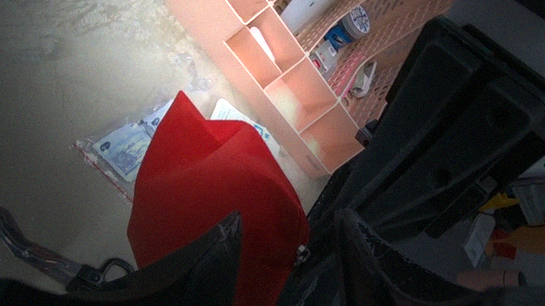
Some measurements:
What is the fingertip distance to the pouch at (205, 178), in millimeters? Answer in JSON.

{"value_mm": 62}

